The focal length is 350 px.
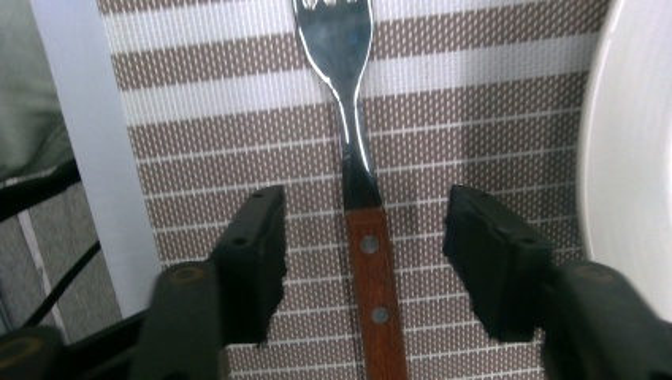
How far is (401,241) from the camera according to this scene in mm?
127

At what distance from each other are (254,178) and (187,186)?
0.078 feet

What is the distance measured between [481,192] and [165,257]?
112mm

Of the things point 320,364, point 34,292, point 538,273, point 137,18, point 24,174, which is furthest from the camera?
point 34,292

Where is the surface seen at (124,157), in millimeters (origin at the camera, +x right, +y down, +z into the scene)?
(-73, -11, 119)

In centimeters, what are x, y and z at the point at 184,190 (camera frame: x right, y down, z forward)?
(-5.3, 0.0, 12.2)

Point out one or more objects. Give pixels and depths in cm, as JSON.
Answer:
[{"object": "fork", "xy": [360, 181], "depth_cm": 11.7}, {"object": "striped mat", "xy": [477, 119], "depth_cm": 11.6}]

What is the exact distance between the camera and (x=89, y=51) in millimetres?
109

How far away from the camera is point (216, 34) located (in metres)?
0.108

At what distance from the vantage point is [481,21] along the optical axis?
10.8 cm

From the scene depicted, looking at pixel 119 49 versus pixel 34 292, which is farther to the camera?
pixel 34 292

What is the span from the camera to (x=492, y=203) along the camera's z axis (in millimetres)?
86

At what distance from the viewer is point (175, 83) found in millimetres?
112

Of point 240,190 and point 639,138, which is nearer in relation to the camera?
point 639,138

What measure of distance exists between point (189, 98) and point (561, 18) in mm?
122

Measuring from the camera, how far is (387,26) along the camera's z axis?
108 mm

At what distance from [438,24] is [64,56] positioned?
120mm

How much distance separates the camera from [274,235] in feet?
0.263
